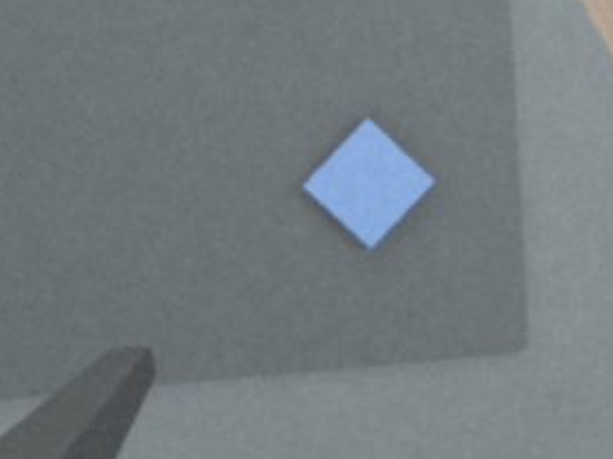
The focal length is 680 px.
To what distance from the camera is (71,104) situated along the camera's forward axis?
17.24 inches

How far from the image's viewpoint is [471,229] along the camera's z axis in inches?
16.70

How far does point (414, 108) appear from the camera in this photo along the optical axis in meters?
0.414

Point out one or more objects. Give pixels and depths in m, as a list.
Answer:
- tile [368, 183]: 0.417 m

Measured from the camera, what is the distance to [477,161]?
0.416 m

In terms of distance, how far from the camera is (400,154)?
41.1 cm

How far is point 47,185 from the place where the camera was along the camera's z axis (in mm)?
449

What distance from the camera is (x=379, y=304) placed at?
0.440m
